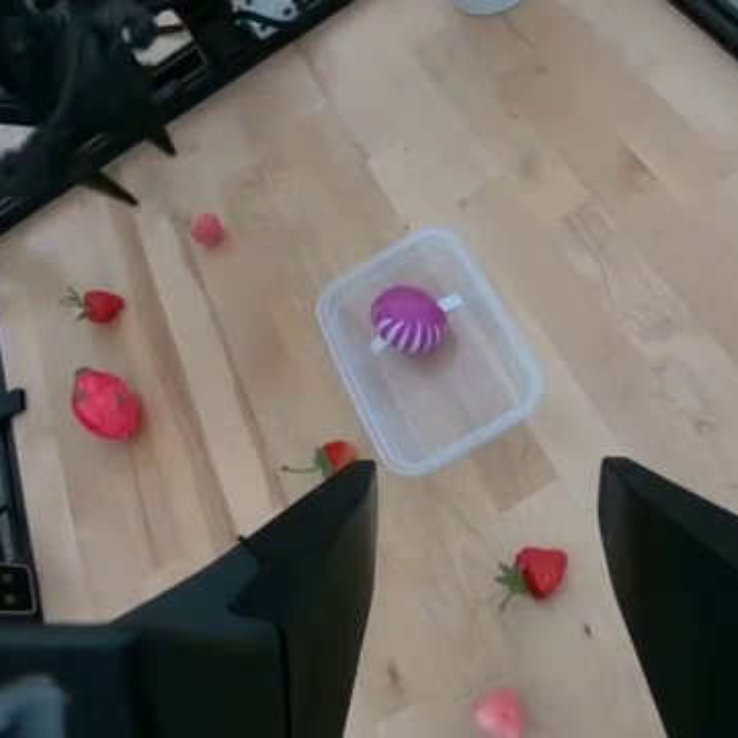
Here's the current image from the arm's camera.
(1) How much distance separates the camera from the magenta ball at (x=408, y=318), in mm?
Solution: 484 millimeters or so.
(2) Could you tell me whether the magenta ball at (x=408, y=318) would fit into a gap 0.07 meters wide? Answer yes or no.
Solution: Yes.
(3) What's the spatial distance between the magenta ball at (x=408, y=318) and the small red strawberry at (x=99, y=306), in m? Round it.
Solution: My estimate is 0.33 meters.
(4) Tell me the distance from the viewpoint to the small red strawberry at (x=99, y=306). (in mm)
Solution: It's roughly 627 millimeters from the lens.
